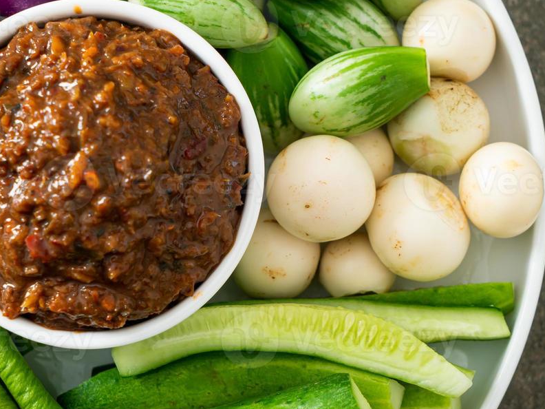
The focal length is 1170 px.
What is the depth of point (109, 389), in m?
0.379
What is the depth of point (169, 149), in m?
0.325
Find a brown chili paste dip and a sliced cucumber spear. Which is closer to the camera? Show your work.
Brown chili paste dip: at (89, 172), depth: about 31.2 cm
Sliced cucumber spear: at (301, 337), depth: about 37.4 cm
Depths: 31.2 < 37.4
Closer to the camera: brown chili paste dip
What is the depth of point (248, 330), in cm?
37.3
